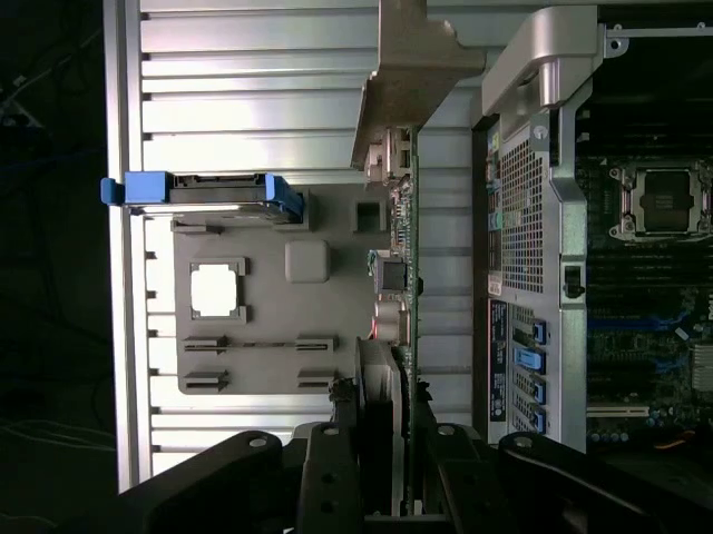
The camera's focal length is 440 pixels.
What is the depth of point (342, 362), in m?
0.437
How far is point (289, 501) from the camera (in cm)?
10.1
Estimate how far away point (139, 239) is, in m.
0.444
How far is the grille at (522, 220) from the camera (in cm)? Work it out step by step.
True size ≈ 11.1 cm
Endpoints: (522, 142), (522, 289)
Size in the image = 289 - 142 = 147 px
Distance from the camera = focal length * true size / size in the image = 440 * 11.1 / 147 = 33.2 cm
